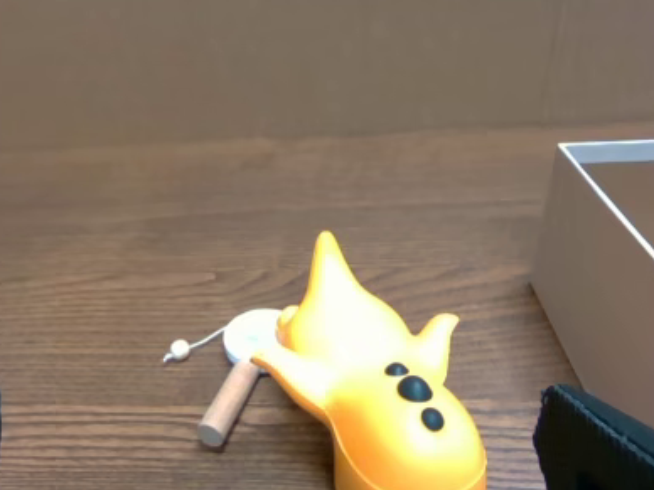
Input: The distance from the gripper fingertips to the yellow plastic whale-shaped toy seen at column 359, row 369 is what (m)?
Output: 0.157
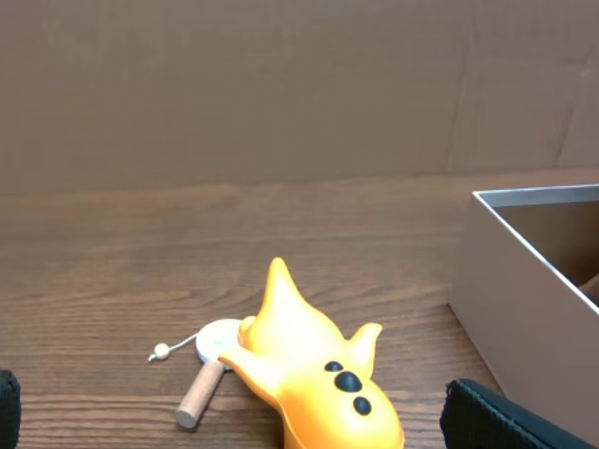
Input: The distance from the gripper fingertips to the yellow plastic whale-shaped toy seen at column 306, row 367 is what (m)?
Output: 0.156
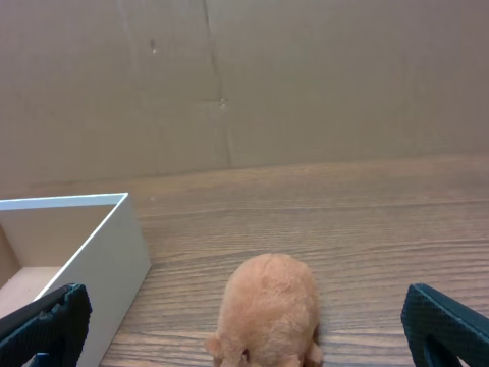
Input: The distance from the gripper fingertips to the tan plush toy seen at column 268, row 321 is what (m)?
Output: 0.139
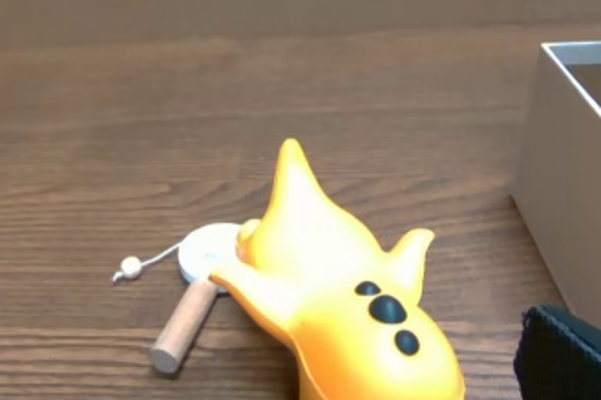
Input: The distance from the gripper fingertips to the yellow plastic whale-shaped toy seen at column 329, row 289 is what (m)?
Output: 0.156
